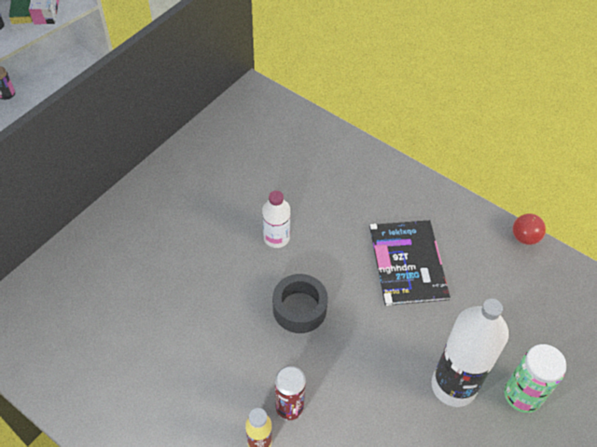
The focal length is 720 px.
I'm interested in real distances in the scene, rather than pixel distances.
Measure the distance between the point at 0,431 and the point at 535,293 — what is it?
4.792ft

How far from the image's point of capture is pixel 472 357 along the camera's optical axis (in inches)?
46.90

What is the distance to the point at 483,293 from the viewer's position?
4.944 feet

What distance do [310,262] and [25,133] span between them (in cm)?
62.2

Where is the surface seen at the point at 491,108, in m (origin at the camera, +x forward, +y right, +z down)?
(2.731, 0.729, -0.436)

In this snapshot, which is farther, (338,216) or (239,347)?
(338,216)

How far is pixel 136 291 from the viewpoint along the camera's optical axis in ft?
4.905

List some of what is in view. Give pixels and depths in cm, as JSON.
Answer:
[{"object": "bottle", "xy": [258, 428], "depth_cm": 122.1}, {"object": "jar", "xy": [534, 378], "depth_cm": 125.3}]

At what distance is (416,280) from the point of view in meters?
1.510

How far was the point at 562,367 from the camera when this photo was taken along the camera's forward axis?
124.9cm

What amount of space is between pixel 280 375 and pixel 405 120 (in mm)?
1633

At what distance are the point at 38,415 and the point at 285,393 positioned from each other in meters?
0.476

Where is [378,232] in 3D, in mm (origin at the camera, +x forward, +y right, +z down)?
(1579, 174, 19)

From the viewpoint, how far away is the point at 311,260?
5.074ft

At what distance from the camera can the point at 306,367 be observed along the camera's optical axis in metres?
1.404

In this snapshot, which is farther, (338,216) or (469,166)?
(469,166)

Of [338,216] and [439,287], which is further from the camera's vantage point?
[338,216]

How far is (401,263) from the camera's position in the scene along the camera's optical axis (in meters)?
1.534
